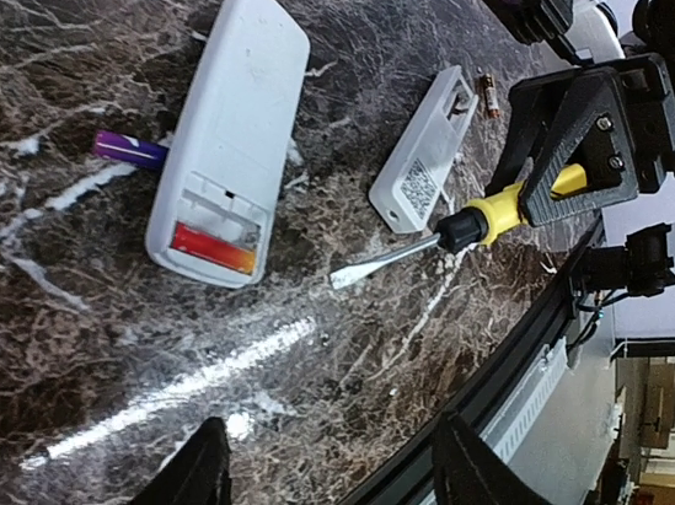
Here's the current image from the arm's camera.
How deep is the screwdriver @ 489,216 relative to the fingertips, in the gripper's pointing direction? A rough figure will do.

For the fingertips to be even with the screwdriver @ 489,216, the arm must advance 0.08 m.

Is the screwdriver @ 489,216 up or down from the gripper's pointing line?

For pointing at the screwdriver @ 489,216, the required vertical shift in the end effector's frame is up.

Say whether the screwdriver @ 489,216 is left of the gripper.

No.

